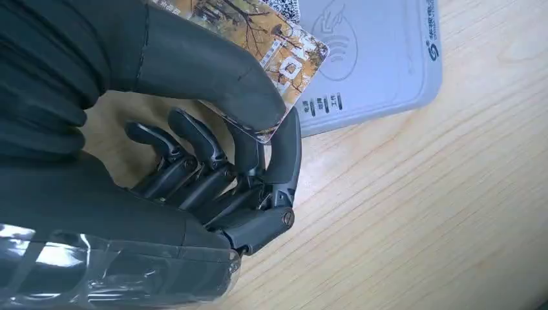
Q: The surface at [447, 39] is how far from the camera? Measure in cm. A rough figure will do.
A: Depth: 19 cm.
